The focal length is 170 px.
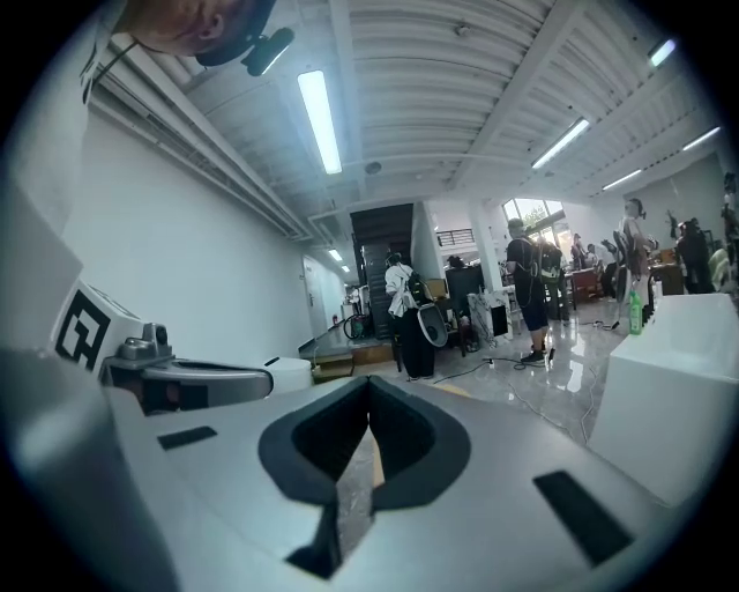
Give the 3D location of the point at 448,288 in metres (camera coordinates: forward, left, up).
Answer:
(2.798, -1.342, 0.083)

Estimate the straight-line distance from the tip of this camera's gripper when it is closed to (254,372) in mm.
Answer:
89

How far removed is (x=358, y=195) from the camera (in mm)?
2656

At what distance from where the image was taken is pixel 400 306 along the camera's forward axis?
1.884 metres

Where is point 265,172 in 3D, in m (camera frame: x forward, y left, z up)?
(1.726, 1.303, 1.505)

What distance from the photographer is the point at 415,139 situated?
1677 millimetres

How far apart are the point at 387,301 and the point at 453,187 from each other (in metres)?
2.269

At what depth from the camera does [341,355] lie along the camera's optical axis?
2576mm

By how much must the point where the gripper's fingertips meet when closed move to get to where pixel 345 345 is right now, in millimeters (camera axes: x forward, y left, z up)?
(2851, 405, -852)

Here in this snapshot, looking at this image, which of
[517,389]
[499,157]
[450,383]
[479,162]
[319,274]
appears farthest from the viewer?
[319,274]

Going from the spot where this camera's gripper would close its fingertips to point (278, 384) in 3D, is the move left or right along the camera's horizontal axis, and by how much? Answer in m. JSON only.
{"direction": "left", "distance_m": 0.918}

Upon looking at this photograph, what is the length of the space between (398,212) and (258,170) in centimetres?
244.9

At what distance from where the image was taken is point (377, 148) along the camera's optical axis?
1.785 m

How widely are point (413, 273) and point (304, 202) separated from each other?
84.88 inches

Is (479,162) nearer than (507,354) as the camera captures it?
No

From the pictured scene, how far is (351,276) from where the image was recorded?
5223 millimetres

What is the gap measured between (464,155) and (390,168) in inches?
40.82

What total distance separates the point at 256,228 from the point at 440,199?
3029 mm

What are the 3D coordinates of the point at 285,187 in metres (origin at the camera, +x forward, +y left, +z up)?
(2.122, 1.191, 1.503)

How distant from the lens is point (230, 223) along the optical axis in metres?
1.597

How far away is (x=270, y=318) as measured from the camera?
7.241 ft

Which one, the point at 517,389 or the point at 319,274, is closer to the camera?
the point at 517,389

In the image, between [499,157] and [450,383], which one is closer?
[450,383]

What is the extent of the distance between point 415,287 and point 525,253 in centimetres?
123.1

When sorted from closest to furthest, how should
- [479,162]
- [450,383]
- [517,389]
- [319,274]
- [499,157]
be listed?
[517,389]
[450,383]
[499,157]
[479,162]
[319,274]

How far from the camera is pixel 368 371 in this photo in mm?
2299

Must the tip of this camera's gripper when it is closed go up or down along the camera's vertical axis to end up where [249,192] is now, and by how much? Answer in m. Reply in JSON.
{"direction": "up", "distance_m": 1.179}
